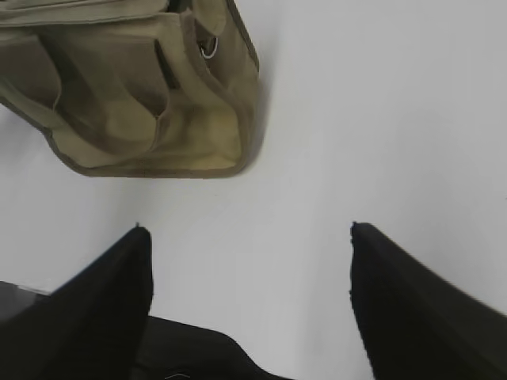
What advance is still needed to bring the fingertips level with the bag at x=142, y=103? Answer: 0.258 m
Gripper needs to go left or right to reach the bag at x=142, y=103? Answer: left
